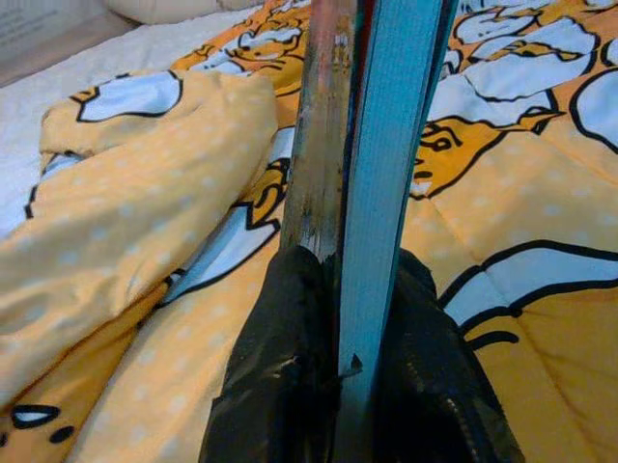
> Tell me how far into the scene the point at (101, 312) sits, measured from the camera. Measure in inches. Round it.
Roughly 10 inches.
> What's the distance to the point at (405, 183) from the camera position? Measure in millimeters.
I'd estimate 61 millimeters.
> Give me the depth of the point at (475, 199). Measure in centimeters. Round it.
Somewhere near 28 centimeters.
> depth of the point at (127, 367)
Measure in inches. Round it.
I'd say 10 inches.
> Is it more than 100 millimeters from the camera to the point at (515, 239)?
Yes.
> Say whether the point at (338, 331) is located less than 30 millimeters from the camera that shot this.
No.
